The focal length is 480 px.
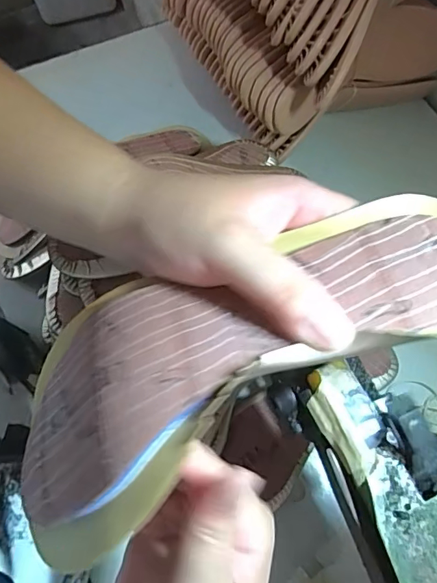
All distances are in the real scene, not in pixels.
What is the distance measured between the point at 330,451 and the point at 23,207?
0.679 ft

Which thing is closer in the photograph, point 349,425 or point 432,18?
point 349,425

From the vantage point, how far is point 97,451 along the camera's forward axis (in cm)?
18.9

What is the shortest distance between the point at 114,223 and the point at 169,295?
4.1 cm

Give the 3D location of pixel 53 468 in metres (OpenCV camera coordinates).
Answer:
(-0.071, 0.076, 0.213)

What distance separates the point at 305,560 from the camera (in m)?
0.379

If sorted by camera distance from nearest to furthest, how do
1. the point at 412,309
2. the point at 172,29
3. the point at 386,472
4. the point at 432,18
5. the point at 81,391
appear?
the point at 412,309 → the point at 81,391 → the point at 386,472 → the point at 432,18 → the point at 172,29

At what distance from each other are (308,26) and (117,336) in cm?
27.7

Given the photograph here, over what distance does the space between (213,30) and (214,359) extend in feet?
1.240

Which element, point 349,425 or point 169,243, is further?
point 349,425

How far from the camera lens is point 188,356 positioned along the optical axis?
19.0 cm

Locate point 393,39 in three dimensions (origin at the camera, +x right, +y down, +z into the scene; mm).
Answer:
(168, -243, 441)

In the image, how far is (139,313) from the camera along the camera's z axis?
20.8 centimetres

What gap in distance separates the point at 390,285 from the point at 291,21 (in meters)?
0.255

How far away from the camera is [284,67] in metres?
0.400

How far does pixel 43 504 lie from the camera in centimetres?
21.2

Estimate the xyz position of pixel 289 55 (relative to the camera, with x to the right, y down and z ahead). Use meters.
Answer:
(0.056, -0.185, 0.365)

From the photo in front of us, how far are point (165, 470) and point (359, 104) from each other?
0.479 m

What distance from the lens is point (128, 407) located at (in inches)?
7.36

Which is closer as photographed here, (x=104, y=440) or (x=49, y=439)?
(x=104, y=440)

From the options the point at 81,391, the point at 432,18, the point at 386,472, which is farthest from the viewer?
the point at 432,18

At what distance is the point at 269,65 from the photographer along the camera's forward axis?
406mm

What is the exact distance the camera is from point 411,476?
9.15 inches
